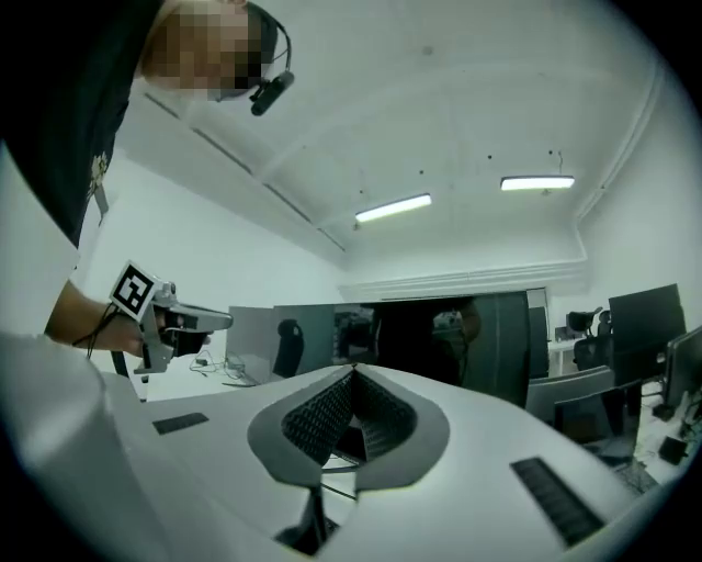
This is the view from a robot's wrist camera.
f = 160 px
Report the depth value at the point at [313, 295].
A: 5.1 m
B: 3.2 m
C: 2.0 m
B
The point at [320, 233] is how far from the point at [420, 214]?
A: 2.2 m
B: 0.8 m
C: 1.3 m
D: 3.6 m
A
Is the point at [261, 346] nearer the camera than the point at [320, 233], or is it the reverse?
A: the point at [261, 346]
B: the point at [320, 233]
A
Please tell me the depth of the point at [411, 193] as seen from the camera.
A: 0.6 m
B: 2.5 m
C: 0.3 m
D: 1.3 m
B
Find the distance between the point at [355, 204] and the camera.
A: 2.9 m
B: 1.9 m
A
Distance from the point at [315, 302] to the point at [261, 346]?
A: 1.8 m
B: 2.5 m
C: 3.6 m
B
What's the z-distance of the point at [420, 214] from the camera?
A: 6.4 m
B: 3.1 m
B
